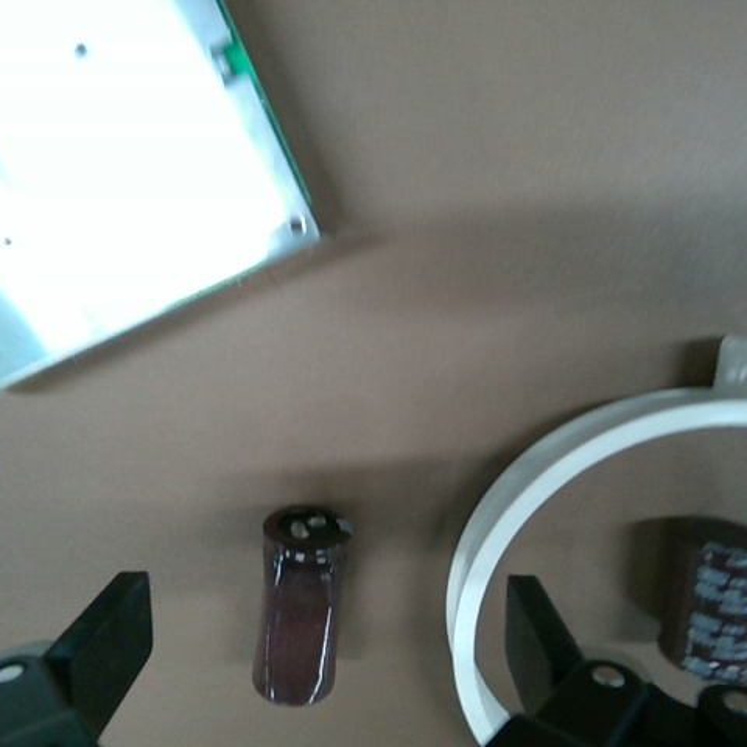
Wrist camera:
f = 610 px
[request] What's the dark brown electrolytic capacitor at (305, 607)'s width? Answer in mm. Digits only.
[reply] 25
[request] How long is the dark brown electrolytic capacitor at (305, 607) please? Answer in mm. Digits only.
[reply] 67
